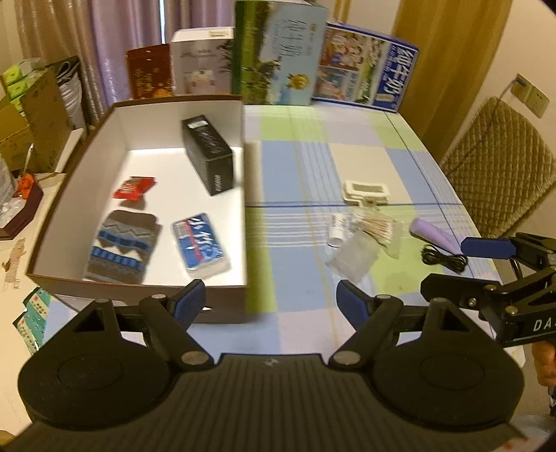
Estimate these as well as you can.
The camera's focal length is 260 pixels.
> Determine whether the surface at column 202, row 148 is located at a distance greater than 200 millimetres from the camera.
Yes.
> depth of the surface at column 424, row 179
Approximately 510 millimetres.
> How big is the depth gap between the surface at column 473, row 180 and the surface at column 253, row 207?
Approximately 355 millimetres.
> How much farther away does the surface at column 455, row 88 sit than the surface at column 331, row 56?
Approximately 161 millimetres.
